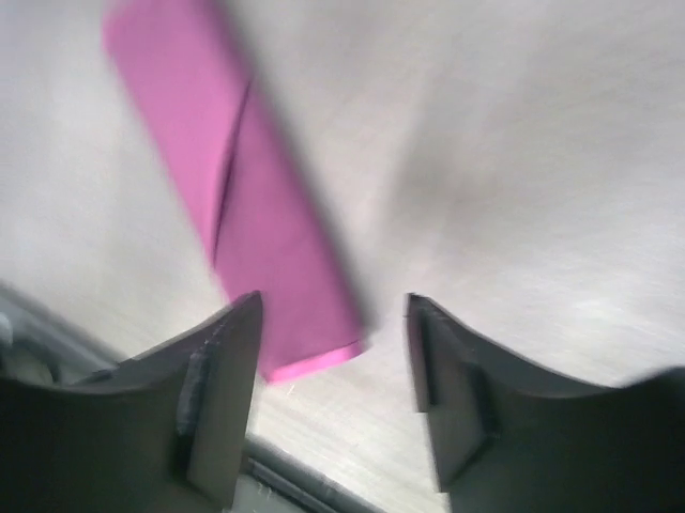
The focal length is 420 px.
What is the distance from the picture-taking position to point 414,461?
0.276 meters

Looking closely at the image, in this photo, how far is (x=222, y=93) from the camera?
23.4 cm

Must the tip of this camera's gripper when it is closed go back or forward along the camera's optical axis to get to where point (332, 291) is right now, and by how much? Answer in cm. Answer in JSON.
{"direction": "forward", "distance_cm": 9.2}

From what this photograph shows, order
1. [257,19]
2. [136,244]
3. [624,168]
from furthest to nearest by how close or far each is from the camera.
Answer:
[136,244] > [257,19] > [624,168]

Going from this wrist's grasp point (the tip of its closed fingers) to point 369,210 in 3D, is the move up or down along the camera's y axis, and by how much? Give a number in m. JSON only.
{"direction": "up", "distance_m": 0.045}

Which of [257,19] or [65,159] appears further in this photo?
[65,159]

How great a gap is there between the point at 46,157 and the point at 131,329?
0.500 ft

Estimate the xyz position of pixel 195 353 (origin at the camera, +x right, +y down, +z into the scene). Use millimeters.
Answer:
(-32, 21, 90)

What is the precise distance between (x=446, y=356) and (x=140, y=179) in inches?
10.91

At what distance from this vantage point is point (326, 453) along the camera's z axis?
11.86 inches

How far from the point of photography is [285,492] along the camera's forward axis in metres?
0.327

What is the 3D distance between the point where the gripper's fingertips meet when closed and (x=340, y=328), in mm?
95

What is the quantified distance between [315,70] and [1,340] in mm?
401

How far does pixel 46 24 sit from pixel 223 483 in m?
0.351

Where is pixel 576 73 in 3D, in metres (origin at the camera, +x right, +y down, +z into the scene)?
(0.109, -0.086, 0.195)

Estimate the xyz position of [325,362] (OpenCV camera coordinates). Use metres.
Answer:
(-0.011, 0.062, 0.243)

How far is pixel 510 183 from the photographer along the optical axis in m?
0.216

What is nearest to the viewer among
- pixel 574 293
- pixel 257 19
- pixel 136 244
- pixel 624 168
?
pixel 624 168

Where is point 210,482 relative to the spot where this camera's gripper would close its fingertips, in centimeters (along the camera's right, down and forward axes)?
(-2.6, 3.0, -6.1)

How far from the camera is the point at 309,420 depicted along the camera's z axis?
0.299m

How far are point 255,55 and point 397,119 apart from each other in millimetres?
96

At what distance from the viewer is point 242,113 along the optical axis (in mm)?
237

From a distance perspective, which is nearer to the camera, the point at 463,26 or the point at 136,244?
the point at 463,26

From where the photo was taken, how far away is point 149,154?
0.962 ft

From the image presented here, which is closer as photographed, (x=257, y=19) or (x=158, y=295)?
(x=257, y=19)

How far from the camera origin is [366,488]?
0.296 meters

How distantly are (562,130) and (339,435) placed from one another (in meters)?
0.235
